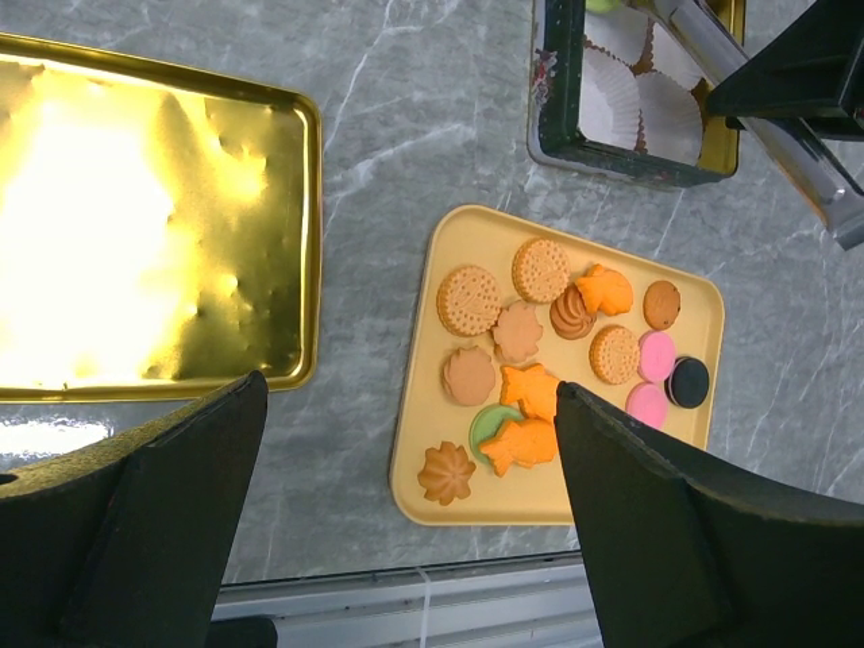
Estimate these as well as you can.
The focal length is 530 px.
To reach the tray at pixel [159, 182], which way would the orange cookie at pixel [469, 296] need to slide across the image, right or left? left
Would the fingertips stop short of the orange cookie with the gripper advancing 30 centimetres? (Y/N) N
Regarding the picture, is the orange cookie down or up from the tray at pixel [159, 182]? down
Would the gripper fingertips overshoot the tray at pixel [159, 182] given a forward move of 8 centimetres? (Y/N) N
